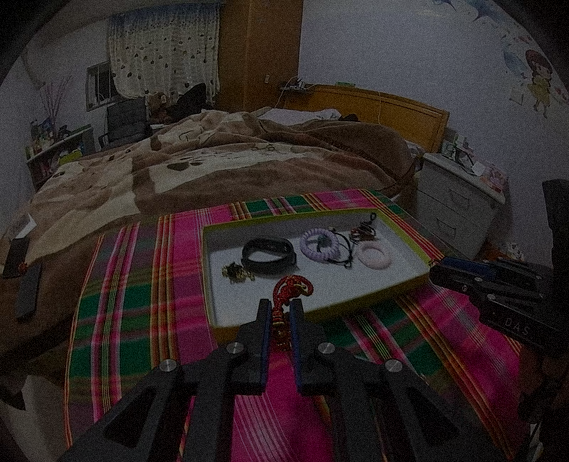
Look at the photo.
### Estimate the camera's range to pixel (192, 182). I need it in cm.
57.3 centimetres.

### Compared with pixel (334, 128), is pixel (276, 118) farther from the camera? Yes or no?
Yes.

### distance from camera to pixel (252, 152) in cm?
82.0 centimetres.

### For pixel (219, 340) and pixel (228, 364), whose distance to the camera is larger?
Pixel (219, 340).

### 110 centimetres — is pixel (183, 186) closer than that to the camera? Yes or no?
Yes.

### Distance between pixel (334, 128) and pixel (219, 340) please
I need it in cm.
100.1 centimetres.

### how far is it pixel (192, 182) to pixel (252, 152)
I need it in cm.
34.6 centimetres.

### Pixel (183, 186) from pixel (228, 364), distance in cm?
60.1 centimetres.

